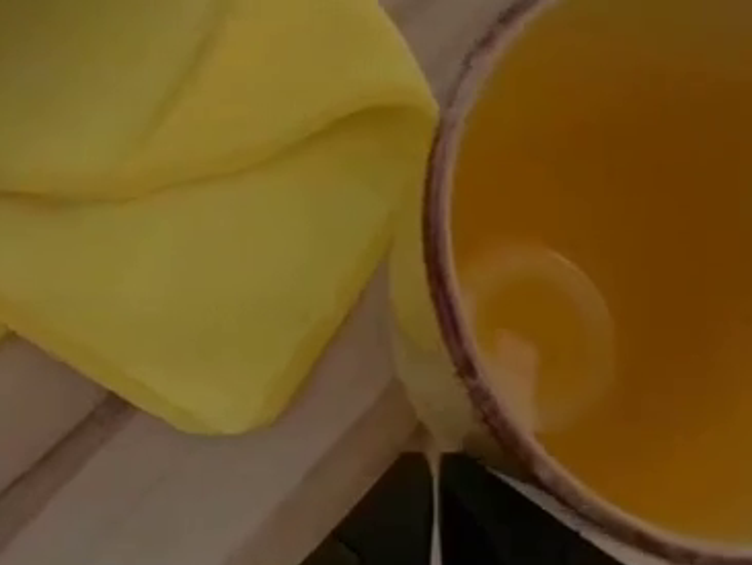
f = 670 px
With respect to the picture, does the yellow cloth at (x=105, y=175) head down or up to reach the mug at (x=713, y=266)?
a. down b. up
a
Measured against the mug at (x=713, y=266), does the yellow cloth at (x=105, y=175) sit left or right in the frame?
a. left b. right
a
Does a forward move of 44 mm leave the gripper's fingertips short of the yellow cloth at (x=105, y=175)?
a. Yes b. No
a
